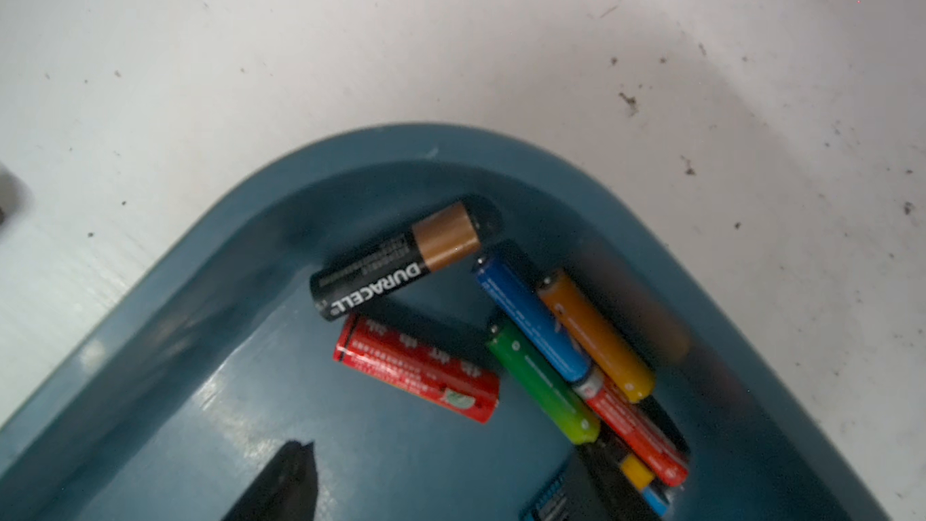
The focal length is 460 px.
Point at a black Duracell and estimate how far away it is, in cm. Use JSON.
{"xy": [405, 261], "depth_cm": 12.6}
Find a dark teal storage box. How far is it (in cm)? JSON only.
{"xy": [173, 437], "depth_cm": 13.9}
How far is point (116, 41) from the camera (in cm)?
12.4
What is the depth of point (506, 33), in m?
0.129
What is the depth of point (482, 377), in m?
0.134
